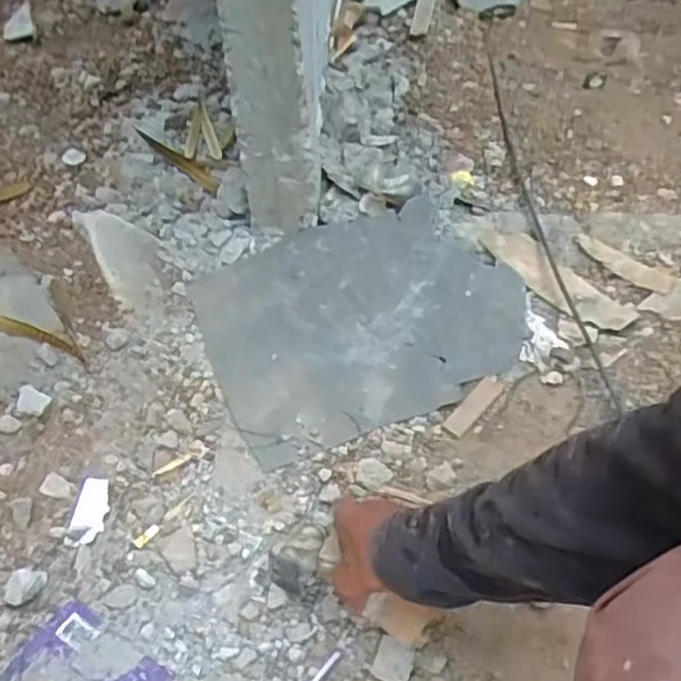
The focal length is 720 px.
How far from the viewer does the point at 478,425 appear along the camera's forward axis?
2.690 feet

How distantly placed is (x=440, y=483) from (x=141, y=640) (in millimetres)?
334

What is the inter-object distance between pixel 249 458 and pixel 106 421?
17.5 cm

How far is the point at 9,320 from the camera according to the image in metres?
0.863

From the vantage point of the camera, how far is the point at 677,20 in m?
1.321

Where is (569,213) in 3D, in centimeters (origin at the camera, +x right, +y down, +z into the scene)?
(32.8, -18.1, 103.7)

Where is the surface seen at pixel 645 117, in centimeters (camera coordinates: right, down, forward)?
(48.5, -35.4, 115.3)

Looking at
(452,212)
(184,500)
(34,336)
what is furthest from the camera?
(452,212)

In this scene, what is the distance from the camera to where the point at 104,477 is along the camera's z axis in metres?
0.787

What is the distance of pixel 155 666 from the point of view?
65.9 centimetres

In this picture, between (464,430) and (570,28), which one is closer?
(464,430)

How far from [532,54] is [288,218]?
23.75 inches

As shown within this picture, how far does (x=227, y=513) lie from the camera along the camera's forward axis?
0.756 metres

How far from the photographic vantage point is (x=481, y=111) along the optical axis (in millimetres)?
1172

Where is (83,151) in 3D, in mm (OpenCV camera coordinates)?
(-384, -282, 1084)

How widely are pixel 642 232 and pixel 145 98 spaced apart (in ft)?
2.584

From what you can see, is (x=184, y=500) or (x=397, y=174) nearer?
(x=184, y=500)

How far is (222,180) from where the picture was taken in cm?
102.9

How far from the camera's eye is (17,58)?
4.082 ft

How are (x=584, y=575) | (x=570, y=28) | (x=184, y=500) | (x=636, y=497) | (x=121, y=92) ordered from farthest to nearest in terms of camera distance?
1. (x=570, y=28)
2. (x=121, y=92)
3. (x=184, y=500)
4. (x=584, y=575)
5. (x=636, y=497)

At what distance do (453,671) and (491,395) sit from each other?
1.025 ft

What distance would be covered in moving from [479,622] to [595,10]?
1.126 m
